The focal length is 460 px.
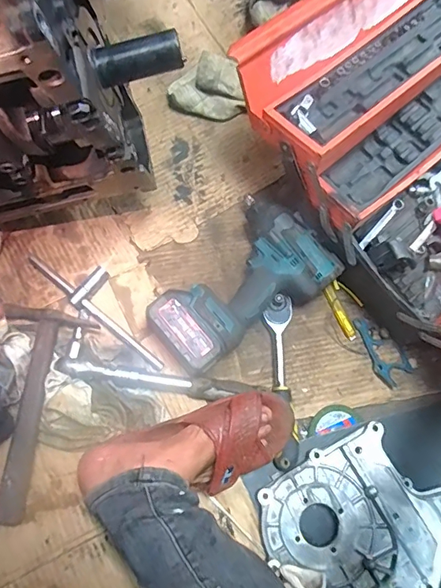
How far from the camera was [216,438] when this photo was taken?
1.812 ft

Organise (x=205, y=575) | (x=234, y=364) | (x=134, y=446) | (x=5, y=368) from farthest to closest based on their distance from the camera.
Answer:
1. (x=234, y=364)
2. (x=5, y=368)
3. (x=134, y=446)
4. (x=205, y=575)

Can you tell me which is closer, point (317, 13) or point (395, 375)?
point (317, 13)

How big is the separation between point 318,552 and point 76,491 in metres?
0.316

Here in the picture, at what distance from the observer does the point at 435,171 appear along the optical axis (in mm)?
756

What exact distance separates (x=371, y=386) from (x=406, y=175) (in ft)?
1.002

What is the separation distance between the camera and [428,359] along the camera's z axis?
706 mm

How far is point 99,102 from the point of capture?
41.5 cm

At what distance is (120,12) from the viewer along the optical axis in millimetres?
775

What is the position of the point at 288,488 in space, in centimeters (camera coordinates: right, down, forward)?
(8.9, 25.4, 60.4)

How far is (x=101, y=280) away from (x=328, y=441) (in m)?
0.388

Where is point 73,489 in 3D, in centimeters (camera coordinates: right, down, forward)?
(-18.9, 25.2, 59.4)

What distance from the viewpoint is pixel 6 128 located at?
0.436 meters

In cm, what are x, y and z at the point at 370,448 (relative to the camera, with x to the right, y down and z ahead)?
(19.9, 20.6, 61.4)

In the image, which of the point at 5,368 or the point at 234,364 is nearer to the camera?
the point at 5,368

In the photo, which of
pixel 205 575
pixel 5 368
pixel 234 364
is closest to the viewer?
pixel 205 575

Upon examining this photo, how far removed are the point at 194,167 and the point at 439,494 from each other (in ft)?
1.918

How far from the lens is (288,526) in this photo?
58.9cm

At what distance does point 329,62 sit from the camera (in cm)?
62.0

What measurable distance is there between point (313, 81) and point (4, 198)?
41.6 cm

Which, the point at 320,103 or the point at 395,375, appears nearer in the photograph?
the point at 320,103

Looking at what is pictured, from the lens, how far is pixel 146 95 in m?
0.754

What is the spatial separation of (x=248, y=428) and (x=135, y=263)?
11.52 inches
